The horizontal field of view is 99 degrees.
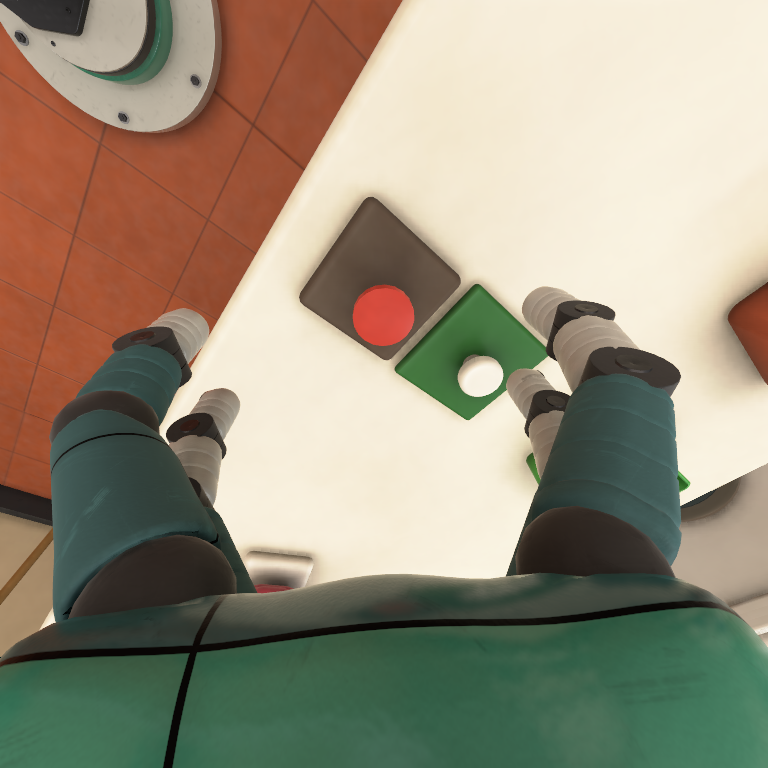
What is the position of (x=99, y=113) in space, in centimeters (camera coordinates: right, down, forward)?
(-72.3, -68.8, 82.4)

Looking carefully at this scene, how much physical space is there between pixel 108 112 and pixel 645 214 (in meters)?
1.211

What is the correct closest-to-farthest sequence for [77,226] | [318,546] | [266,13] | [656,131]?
[656,131]
[318,546]
[266,13]
[77,226]

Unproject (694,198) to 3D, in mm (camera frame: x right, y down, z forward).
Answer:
(205, -123, 215)

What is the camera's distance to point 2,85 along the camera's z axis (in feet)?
2.685

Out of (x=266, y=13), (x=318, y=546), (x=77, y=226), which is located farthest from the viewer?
(x=77, y=226)

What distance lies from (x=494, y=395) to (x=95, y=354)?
1.557 meters

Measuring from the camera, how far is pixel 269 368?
0.889 feet

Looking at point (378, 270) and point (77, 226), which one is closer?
point (378, 270)

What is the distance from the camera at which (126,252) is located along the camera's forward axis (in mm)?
1055

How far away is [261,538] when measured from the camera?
0.414m

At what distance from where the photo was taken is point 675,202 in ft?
0.706

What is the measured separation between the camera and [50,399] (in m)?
1.362

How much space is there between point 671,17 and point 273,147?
1.008 m

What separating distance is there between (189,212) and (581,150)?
114.7cm

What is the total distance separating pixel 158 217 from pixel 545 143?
1194mm

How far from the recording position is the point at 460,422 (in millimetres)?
318

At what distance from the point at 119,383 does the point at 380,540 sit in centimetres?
41.6

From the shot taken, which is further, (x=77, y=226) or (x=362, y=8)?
(x=77, y=226)

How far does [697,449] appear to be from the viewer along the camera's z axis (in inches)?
14.23

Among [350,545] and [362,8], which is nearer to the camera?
[350,545]

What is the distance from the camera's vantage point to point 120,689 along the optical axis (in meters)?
0.027

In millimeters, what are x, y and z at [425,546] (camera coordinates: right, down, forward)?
(57, 224, 447)
